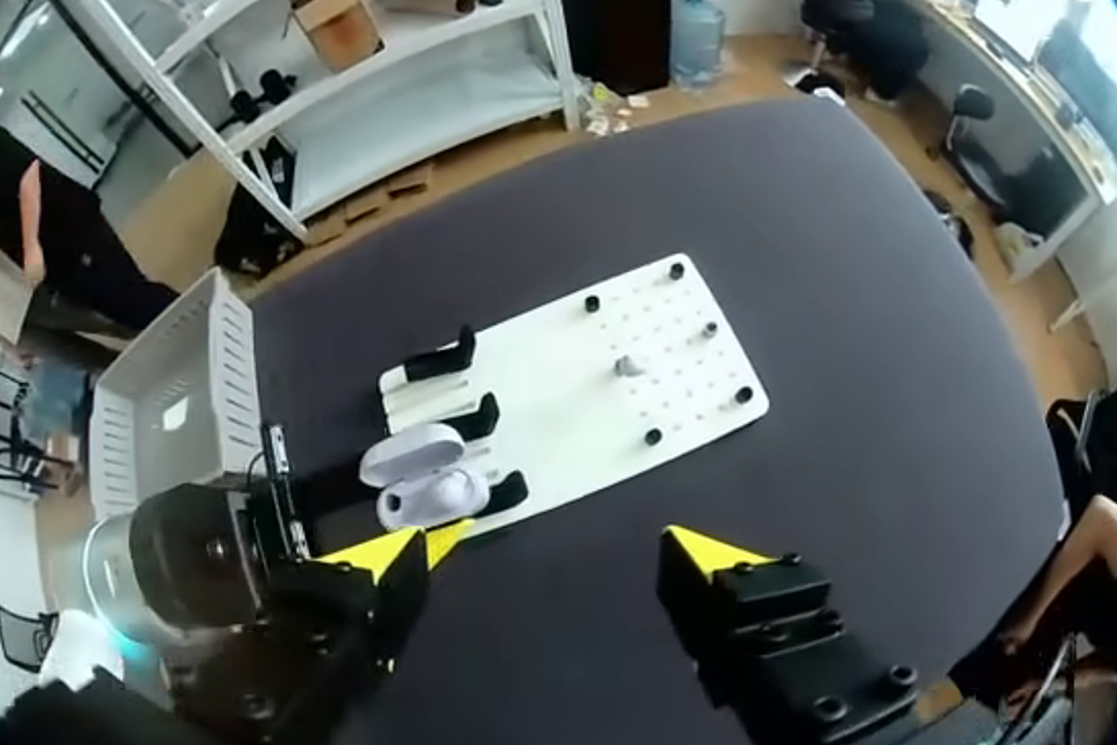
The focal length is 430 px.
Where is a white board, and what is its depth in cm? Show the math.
Position in the image: (575, 424)
Edges: (535, 309), (608, 487)
Size in the image = sqrt((608 - 535)^2 + (487 - 309)^2) = 192 px
Physical size ≈ 16.0 cm
Distance = focal length * physical size / size in the image = 430 * 16.0 / 192 = 35.8 cm
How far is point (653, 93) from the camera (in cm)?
144.9
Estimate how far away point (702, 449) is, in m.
0.319
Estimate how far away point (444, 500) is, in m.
0.175
